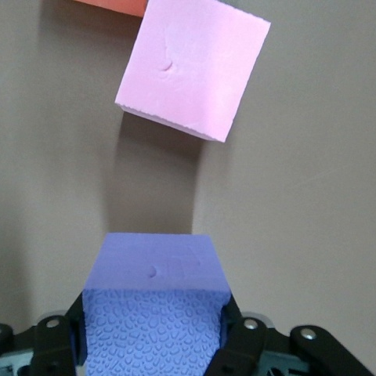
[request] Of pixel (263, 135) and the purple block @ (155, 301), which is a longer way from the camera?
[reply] Pixel (263, 135).
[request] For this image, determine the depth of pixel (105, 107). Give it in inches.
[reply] Approx. 8.1 inches.
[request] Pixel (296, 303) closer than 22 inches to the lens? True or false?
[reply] True.
